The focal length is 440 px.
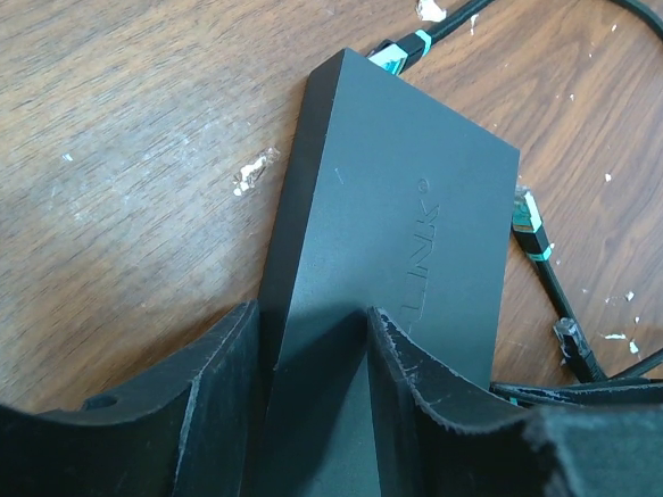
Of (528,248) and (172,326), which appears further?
(528,248)

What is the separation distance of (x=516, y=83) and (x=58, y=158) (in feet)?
0.74

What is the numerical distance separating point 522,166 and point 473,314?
0.349ft

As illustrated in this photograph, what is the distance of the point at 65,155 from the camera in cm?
12.8

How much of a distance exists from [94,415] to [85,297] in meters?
0.08

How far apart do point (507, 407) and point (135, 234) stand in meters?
0.12

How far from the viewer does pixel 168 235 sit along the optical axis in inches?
5.60

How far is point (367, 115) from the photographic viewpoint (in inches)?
6.05

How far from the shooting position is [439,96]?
0.21m

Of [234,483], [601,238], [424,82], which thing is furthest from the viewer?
[601,238]

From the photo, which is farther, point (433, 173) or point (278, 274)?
point (433, 173)

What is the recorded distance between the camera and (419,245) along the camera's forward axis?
0.541ft

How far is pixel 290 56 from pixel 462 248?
0.330 ft

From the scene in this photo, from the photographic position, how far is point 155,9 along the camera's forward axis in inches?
5.59

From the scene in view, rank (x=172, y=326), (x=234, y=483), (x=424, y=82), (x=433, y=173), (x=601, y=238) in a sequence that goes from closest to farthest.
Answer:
(x=234, y=483), (x=172, y=326), (x=433, y=173), (x=424, y=82), (x=601, y=238)

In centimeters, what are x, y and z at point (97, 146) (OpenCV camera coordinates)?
(-7.0, -3.1, 13.2)

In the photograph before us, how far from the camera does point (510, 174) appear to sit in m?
0.20

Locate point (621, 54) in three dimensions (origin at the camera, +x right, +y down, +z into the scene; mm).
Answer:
(207, -139, 308)

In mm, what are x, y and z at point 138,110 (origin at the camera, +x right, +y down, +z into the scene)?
(-61, -43, 138)

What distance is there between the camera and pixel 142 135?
0.456 feet

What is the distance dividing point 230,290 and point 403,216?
67mm

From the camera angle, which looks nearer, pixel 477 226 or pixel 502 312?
pixel 477 226

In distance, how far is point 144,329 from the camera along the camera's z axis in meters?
0.14
